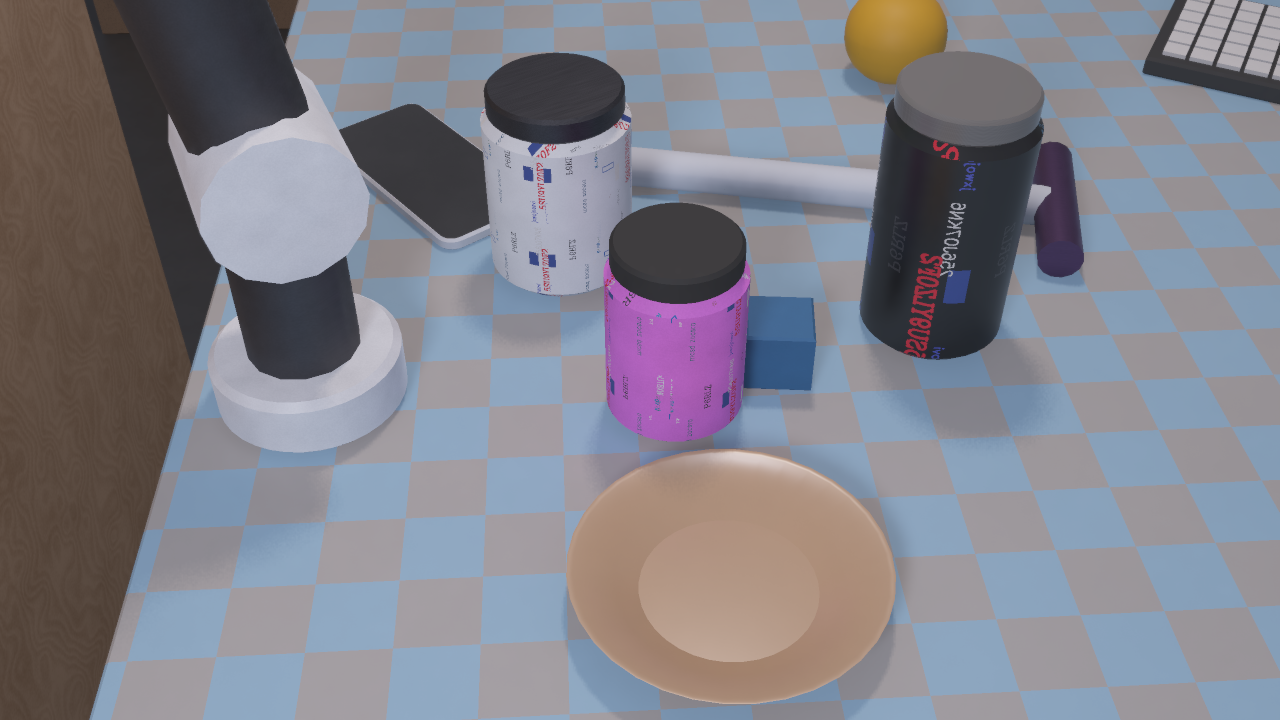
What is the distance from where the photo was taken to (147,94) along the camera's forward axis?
104.66 inches

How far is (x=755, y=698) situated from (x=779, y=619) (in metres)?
0.058

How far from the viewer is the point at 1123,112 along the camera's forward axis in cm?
94.7

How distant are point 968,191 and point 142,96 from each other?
91.78 inches

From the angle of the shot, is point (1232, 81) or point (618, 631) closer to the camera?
point (618, 631)

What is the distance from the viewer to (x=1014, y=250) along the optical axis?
0.714 meters

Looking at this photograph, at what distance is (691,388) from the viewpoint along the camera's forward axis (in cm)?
66.8

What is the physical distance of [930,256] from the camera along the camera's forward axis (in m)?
0.697

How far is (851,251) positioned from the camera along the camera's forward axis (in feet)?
2.704

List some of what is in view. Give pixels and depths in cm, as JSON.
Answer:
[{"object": "block", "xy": [780, 343], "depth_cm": 70.7}, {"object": "phone", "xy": [424, 173], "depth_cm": 87.5}]

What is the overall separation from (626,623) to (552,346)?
206 millimetres

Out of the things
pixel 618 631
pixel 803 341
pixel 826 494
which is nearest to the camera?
pixel 618 631

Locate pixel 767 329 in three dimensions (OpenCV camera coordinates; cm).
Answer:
(6.7, -1.6, 71.0)

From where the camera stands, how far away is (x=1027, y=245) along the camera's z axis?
829 mm

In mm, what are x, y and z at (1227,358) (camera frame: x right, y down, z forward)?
(327, -1, 749)

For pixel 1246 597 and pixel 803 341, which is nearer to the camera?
pixel 1246 597

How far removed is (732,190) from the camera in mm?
856

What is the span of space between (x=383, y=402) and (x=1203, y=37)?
67.6cm
